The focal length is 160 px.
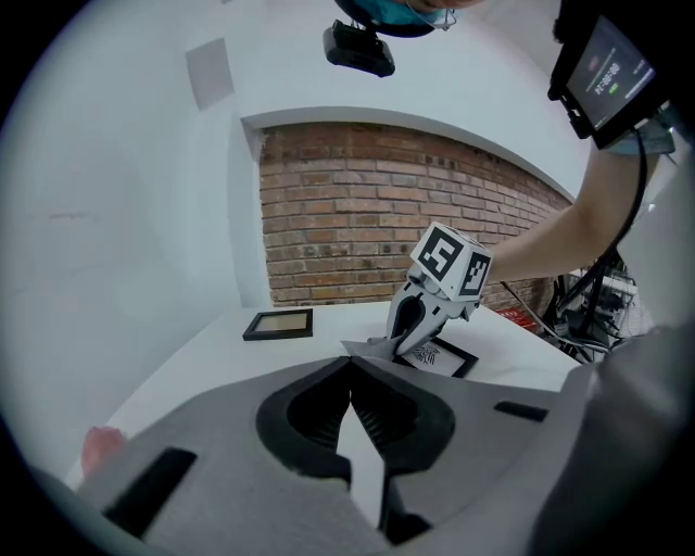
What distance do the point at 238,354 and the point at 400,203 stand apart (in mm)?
741

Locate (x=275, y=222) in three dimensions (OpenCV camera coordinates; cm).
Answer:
(-29.3, -22.5, 61.4)

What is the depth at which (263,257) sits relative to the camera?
24.83 inches

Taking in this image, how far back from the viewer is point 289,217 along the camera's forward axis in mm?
617

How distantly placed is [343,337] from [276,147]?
2.476 feet

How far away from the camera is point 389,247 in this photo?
2.242ft

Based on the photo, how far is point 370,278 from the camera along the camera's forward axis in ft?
2.32

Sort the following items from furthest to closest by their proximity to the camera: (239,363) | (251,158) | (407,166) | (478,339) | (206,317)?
(407,166) > (251,158) > (206,317) > (478,339) > (239,363)

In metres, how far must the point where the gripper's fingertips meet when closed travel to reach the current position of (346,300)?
0.61

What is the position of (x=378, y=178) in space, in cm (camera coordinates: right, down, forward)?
(12.7, -41.1, 61.5)

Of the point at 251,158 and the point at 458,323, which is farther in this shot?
the point at 251,158

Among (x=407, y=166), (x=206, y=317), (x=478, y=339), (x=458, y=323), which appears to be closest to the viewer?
(x=478, y=339)

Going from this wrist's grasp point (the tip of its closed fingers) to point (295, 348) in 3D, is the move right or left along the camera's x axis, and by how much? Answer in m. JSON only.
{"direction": "left", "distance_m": 0.108}

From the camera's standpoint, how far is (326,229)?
642 millimetres

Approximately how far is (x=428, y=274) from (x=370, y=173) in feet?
1.94

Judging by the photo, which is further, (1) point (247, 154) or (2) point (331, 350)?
(1) point (247, 154)

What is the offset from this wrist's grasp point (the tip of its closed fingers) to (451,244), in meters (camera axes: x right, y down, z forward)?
(0.110, -0.091, 0.058)

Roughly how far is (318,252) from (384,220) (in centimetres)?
30.5

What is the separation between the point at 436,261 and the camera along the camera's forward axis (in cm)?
18.8

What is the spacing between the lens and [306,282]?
0.68 metres

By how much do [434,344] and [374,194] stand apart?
0.59m

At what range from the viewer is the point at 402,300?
0.26m

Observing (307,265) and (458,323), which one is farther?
(307,265)

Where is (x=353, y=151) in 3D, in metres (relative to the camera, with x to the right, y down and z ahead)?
(0.024, -0.520, 0.578)

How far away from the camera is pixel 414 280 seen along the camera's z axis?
0.23 meters

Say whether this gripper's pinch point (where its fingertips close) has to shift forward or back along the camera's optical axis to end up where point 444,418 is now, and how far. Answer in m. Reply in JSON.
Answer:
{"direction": "back", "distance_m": 0.067}

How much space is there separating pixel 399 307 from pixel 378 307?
7.98 inches
